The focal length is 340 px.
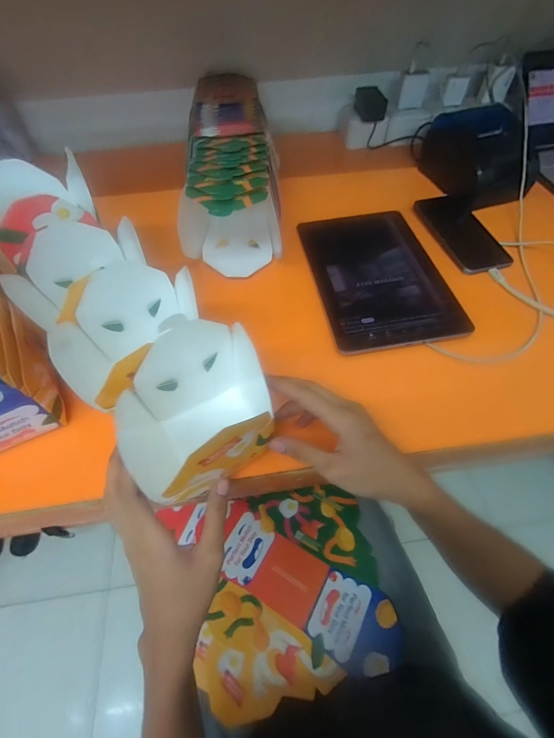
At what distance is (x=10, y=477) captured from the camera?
0.412 metres

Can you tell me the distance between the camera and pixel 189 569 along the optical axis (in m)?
0.254

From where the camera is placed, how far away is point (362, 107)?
624 millimetres

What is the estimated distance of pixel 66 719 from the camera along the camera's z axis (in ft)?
2.827

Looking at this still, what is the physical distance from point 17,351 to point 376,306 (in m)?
0.373

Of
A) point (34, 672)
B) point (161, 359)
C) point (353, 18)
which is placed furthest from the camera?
point (34, 672)

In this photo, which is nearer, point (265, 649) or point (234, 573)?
point (265, 649)

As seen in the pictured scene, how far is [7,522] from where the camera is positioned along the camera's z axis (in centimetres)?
34.0

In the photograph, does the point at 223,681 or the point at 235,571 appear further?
the point at 235,571

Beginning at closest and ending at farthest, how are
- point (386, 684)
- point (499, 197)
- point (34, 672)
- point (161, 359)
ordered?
1. point (161, 359)
2. point (386, 684)
3. point (499, 197)
4. point (34, 672)

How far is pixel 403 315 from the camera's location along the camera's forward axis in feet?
1.366

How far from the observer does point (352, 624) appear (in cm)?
43.8

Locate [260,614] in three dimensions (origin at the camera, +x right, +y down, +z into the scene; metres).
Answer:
(-0.021, 0.324, 0.447)

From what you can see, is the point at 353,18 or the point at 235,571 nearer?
the point at 235,571

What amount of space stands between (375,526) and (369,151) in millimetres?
677

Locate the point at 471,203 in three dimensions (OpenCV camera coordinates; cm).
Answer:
(29.7, -25.2, 51.9)

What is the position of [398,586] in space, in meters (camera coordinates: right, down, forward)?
(0.169, 0.301, 0.470)

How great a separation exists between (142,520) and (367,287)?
1.182ft

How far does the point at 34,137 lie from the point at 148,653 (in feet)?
2.731

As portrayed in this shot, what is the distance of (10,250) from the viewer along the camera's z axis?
34.3 centimetres

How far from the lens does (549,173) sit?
1.811ft

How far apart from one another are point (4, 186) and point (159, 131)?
0.447 meters

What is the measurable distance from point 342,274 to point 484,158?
0.289m
